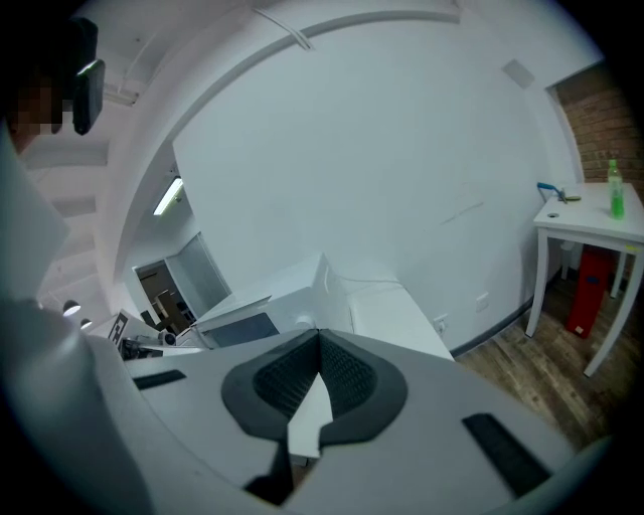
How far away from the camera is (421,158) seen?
0.517 m

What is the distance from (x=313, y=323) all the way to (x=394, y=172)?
641 millimetres

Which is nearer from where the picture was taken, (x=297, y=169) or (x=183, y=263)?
(x=297, y=169)

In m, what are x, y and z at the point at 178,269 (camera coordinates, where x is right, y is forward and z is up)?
(-4.085, 3.465, -0.318)

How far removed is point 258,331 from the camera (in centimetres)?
62.6

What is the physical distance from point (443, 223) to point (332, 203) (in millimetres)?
505

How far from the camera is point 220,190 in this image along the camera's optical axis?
693 millimetres

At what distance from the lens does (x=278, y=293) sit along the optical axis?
1.000 feet

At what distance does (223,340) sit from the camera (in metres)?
0.460

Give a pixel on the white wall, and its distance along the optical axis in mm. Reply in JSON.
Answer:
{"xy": [382, 151], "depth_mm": 539}

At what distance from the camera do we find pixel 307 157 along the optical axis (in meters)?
0.594

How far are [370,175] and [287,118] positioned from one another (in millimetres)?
471

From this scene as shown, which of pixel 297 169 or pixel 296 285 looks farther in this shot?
pixel 297 169

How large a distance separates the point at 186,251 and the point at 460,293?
17.485 feet

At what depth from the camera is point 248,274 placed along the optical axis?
2.585ft

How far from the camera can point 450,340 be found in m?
0.697

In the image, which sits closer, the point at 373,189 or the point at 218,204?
the point at 373,189

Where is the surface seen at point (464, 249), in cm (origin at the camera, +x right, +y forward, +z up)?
(68.5, 57.6, 3.8)
